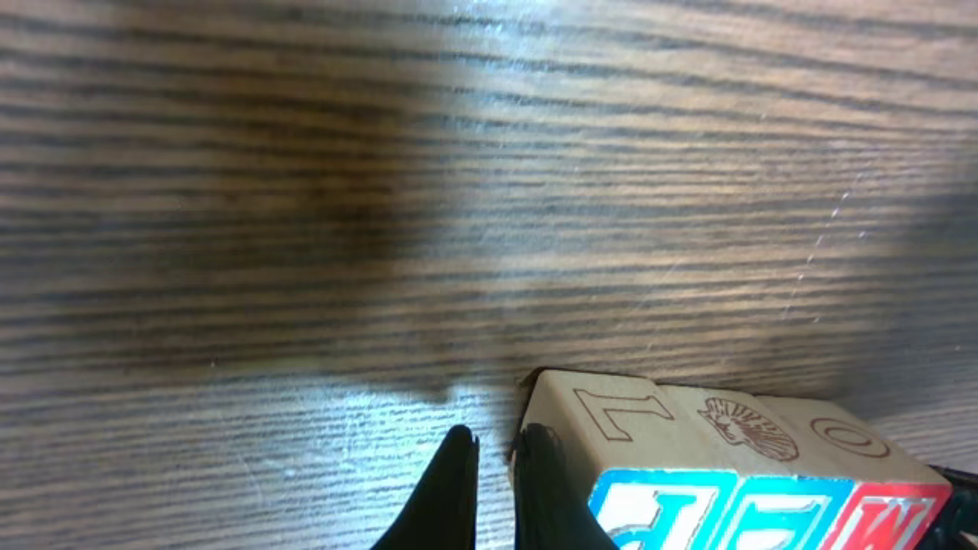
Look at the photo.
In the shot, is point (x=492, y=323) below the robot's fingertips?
No.

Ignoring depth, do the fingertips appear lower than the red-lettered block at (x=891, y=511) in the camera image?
No.

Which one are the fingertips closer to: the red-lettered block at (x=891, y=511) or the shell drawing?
The shell drawing, it's closer.

